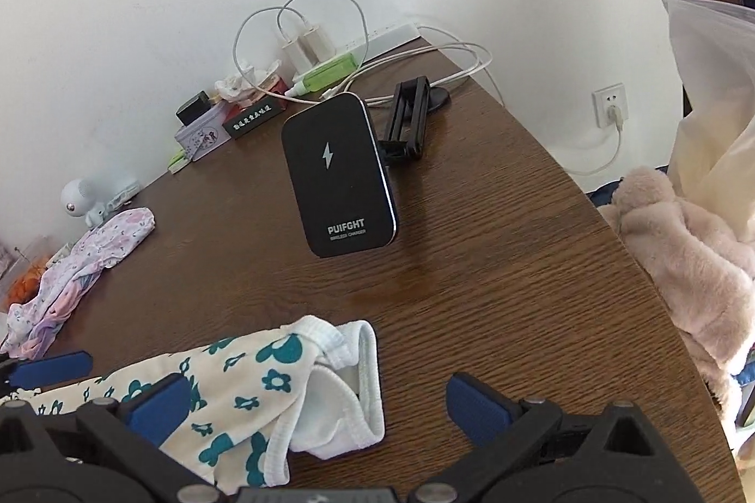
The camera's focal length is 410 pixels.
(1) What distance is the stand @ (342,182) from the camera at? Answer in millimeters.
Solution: Its depth is about 225 millimeters.
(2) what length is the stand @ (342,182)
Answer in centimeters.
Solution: About 9.0 centimeters.
